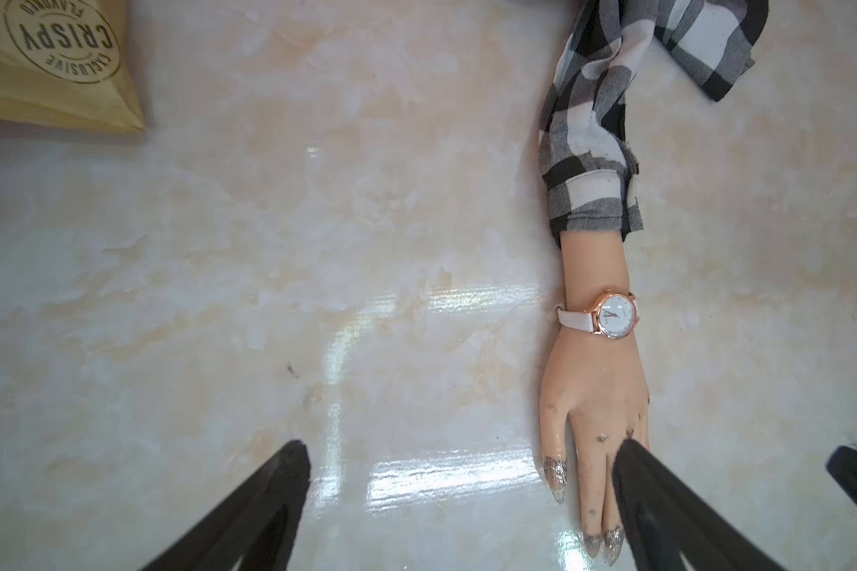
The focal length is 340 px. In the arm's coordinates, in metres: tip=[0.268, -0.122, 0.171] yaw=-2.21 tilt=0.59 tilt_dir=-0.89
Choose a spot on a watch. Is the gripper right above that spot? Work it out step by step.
Watch: pixel (611, 318)
Where the gripper would land: (432, 362)
Offset right in the image ≈ 0.115 m
Offset up in the image ≈ 0.031 m
Image right, in the arm's axes = (cos(yaw), sin(yaw)) = (cos(-2.21), sin(-2.21)) = (-0.597, -0.803)
Image up, in the arm's axes = (-sin(yaw), cos(yaw)) = (0.803, -0.597)
Move = offset right × image right + offset up × image up = 0.115 × (-0.597, -0.803) + 0.031 × (0.803, -0.597) = (-0.044, -0.111) m
Goal = tip + move = (0.268, -0.122) + (-0.044, -0.111) = (0.224, -0.233) m
Distance to move = √((-0.044)² + (-0.111)²) = 0.119 m
Lined up (within 0.02 m)? 0.119 ≥ 0.02, so no
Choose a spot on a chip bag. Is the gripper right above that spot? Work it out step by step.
Chip bag: pixel (86, 96)
Where the gripper would land: (432, 362)
Offset right in the image ≈ -0.214 m
Offset up in the image ≈ 0.161 m
Image right, in the arm's axes = (cos(yaw), sin(yaw)) = (cos(-2.21), sin(-2.21)) = (-0.597, -0.803)
Image up, in the arm's axes = (-sin(yaw), cos(yaw)) = (0.803, -0.597)
Move = offset right × image right + offset up × image up = -0.214 × (-0.597, -0.803) + 0.161 × (0.803, -0.597) = (0.257, 0.076) m
Goal = tip + move = (0.268, -0.122) + (0.257, 0.076) = (0.525, -0.046) m
Distance to move = √(0.257² + 0.076²) = 0.268 m
Lined up (within 0.02 m)? 0.268 ≥ 0.02, so no
